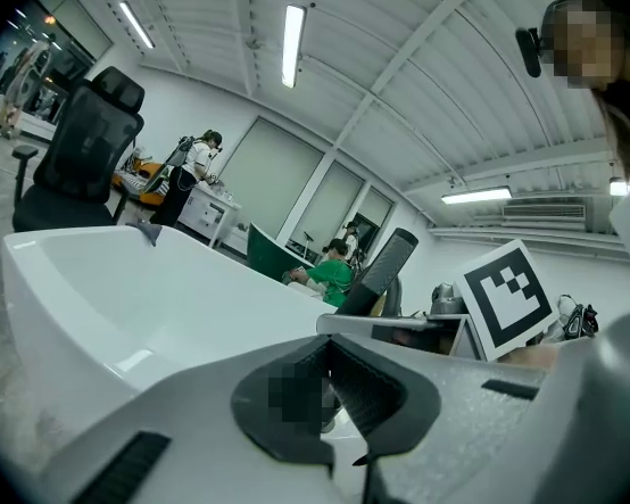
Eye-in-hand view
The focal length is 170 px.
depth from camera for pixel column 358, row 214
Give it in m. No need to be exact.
3.5 meters
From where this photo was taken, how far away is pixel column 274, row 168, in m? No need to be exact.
3.1 meters
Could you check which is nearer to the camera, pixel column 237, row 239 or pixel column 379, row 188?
Pixel column 237, row 239
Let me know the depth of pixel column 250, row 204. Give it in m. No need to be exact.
3.1 meters
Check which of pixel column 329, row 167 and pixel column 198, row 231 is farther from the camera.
Pixel column 329, row 167
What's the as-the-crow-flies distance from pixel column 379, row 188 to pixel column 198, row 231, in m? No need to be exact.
3.5 meters
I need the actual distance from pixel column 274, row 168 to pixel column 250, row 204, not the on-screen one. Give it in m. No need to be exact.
0.8 meters
